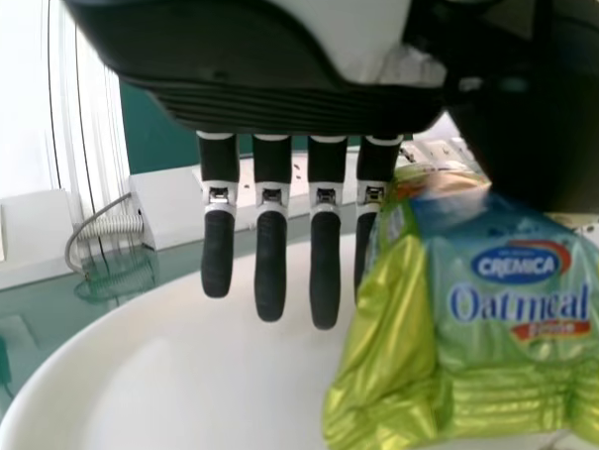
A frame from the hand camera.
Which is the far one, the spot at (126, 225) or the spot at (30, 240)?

the spot at (126, 225)

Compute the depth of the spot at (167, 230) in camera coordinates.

40.7 cm

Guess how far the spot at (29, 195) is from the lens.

37.6 cm

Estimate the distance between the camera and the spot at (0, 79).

37.0 cm

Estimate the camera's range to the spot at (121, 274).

33.3 cm

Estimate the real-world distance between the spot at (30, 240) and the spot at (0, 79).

21.5 cm

